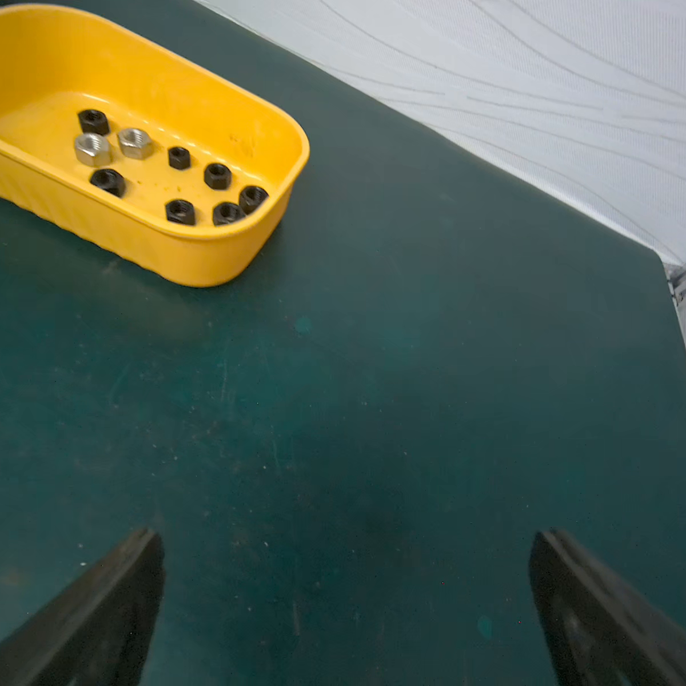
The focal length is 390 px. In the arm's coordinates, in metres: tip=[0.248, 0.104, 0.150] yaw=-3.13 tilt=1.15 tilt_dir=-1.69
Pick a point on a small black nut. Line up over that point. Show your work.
Small black nut: at (178, 208)
Going straight down, the gripper lands at: (259, 609)
Offset right in the picture: about -0.104 m
Offset up in the picture: about 0.254 m
Picture right, in the arm's axes = (cos(yaw), sin(yaw)) = (cos(-3.13), sin(-3.13)) = (-1.000, -0.012)
Picture up, in the arm's axes = (-sin(yaw), cos(yaw)) = (0.012, -1.000)
Move = offset right * picture right + offset up * picture up = -0.104 * (-1.000, -0.012) + 0.254 * (0.012, -1.000) = (0.107, -0.253) m
New position = tip + move = (0.248, 0.104) + (0.107, -0.253) = (0.355, -0.149) m
Distance to move = sqrt(0.107^2 + (-0.253)^2) = 0.275 m
Lined up before the move (within 0.02 m)? 0.275 >= 0.02, so no
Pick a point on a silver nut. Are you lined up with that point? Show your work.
Silver nut: at (91, 146)
Going straight down, the gripper lands at: (259, 609)
Offset right in the picture: about -0.189 m
Offset up in the picture: about 0.303 m
Picture right, in the arm's axes = (cos(yaw), sin(yaw)) = (cos(-3.13), sin(-3.13)) = (-1.000, -0.012)
Picture up, in the arm's axes = (-sin(yaw), cos(yaw)) = (0.012, -1.000)
Move = offset right * picture right + offset up * picture up = -0.189 * (-1.000, -0.012) + 0.303 * (0.012, -1.000) = (0.193, -0.301) m
New position = tip + move = (0.248, 0.104) + (0.193, -0.301) = (0.441, -0.197) m
Distance to move = sqrt(0.193^2 + (-0.301)^2) = 0.358 m
Lined up (within 0.02 m)? 0.358 >= 0.02, so no
